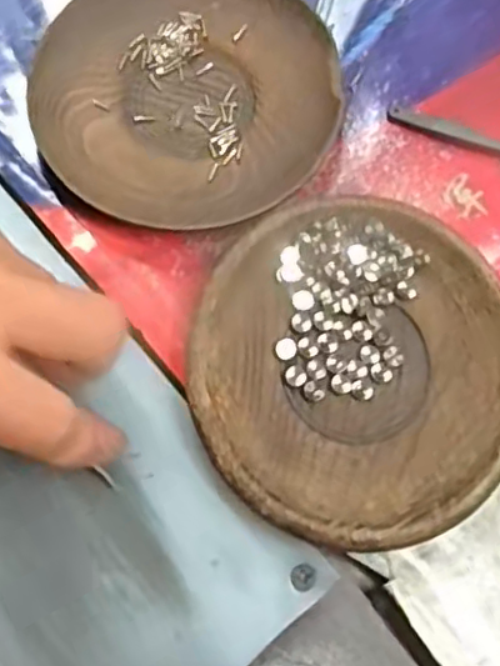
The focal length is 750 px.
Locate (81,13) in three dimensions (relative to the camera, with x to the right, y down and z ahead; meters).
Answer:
(-0.067, -0.128, 0.290)

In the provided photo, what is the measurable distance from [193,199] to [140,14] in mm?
83

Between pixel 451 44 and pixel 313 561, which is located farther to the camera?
pixel 451 44

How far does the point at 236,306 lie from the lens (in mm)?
258

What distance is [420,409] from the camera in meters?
0.254

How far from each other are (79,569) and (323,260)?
129 millimetres

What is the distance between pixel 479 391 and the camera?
0.252m

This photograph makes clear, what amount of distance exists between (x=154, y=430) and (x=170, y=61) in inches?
5.73

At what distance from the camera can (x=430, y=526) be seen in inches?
9.20

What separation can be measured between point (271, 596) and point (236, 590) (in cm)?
1.1

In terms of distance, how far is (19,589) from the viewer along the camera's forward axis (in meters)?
0.249

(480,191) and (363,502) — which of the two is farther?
(480,191)

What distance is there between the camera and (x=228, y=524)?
9.87 inches

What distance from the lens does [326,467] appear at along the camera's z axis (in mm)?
249

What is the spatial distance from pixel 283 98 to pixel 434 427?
0.446 feet

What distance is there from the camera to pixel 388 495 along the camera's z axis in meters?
0.244

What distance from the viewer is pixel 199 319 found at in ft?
0.831

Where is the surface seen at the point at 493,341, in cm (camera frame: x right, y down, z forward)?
(8.3, 0.3, 25.4)

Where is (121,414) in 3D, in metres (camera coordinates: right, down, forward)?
(-0.042, 0.026, 0.254)

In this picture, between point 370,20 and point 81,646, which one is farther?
point 370,20

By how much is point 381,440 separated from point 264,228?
0.271ft
